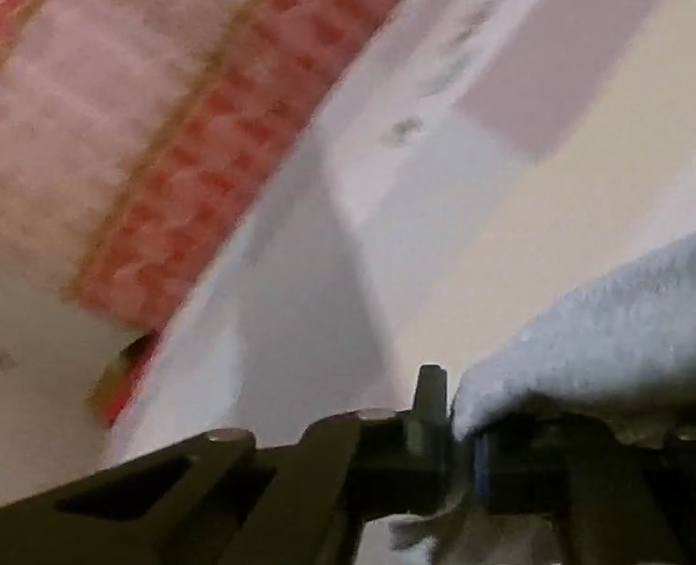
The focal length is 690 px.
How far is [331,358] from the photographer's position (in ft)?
1.951

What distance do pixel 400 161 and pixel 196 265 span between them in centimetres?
185.9

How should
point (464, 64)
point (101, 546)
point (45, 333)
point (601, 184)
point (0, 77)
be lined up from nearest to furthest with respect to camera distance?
1. point (101, 546)
2. point (601, 184)
3. point (464, 64)
4. point (0, 77)
5. point (45, 333)

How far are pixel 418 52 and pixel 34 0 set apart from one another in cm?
173.1

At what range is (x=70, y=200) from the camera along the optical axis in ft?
7.628

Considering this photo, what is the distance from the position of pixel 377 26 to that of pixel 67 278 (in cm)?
145.4

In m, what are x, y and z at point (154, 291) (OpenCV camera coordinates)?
(-0.725, 0.043, 2.498)

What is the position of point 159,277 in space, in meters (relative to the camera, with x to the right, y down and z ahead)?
(-0.697, -0.008, 2.478)

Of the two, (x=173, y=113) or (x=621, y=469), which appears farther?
(x=173, y=113)

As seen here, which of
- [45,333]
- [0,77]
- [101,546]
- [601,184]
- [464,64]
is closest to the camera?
[101,546]

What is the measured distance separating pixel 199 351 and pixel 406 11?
74.1 centimetres

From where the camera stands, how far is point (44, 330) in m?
2.506

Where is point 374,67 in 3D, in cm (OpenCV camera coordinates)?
(4.1, -37.3, 115.8)

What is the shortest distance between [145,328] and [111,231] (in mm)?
396

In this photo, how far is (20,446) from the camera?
2022 mm

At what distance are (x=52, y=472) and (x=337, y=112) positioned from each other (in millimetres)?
1545

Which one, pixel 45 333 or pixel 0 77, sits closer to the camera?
pixel 0 77

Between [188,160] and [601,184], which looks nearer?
[601,184]

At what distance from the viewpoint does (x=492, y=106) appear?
0.584m

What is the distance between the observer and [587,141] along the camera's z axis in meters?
0.417

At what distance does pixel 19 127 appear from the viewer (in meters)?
2.200

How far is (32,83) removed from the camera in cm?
214.9

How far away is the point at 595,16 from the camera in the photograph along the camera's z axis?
500 mm
